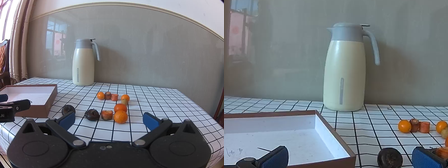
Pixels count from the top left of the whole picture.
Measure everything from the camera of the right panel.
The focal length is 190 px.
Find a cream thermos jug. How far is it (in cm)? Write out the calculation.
Location: (348, 66)
Edges: (348, 111), (354, 23)
Size in pixels = √((354 − 348)² + (111 − 23)²) = 88 px
Actual size ≈ 27.2 cm
Distance = focal length × actual size ÷ size in pixels = 190 × 27.2 ÷ 88 = 58.7 cm
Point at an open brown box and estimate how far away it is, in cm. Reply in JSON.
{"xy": [250, 137], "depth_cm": 35.4}
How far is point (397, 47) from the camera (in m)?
0.675
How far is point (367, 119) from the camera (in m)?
0.535
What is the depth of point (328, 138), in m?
0.352
